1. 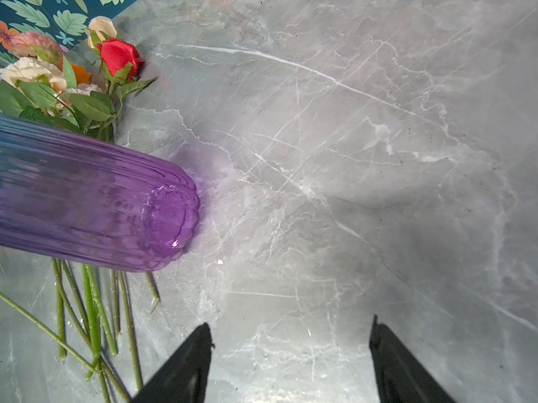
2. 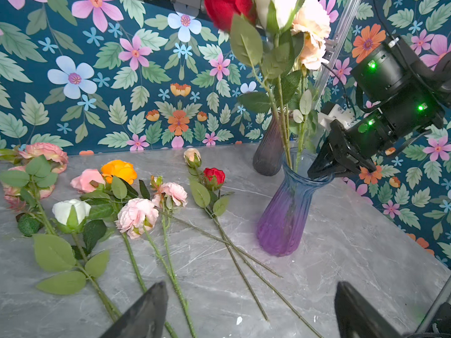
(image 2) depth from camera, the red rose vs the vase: closer
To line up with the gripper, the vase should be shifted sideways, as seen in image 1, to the right.
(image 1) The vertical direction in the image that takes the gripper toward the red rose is up.
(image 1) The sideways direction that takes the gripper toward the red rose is left.
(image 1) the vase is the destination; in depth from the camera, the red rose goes closer
